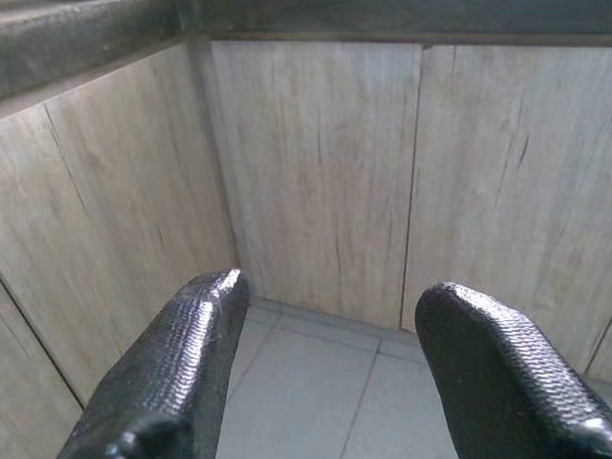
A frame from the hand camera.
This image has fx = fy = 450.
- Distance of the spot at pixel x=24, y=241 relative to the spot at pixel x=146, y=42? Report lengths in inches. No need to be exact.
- Roughly 14 inches.
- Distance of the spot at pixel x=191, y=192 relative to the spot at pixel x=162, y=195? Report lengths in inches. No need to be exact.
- Roughly 3 inches.
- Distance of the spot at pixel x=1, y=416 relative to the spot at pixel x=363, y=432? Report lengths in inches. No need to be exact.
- Roughly 24 inches.
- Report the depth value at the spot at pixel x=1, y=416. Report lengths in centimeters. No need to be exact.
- Roughly 58 centimeters.
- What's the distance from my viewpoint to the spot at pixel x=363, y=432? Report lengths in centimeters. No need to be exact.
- 87 centimeters from the camera.
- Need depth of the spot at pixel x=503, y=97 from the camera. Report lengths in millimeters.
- About 696 millimeters.
